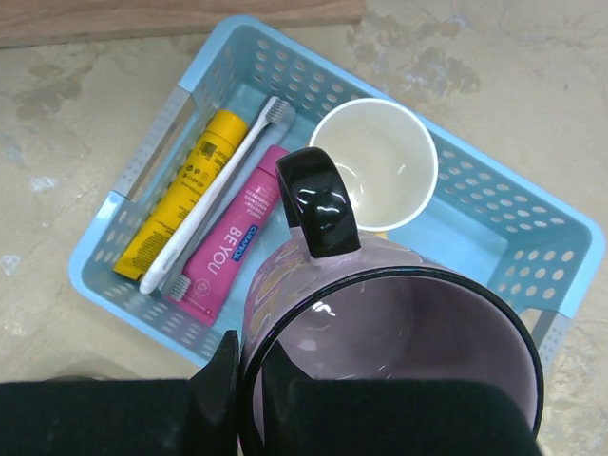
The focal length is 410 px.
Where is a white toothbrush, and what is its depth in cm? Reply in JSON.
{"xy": [273, 111], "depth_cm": 31.6}
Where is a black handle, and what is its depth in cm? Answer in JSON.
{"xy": [317, 206], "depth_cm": 11.1}
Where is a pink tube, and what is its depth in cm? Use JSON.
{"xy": [211, 270], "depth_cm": 32.3}
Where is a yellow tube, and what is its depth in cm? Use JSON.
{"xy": [217, 144], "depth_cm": 31.6}
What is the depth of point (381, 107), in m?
0.247
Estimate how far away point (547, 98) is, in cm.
36.4
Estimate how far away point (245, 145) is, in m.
0.318
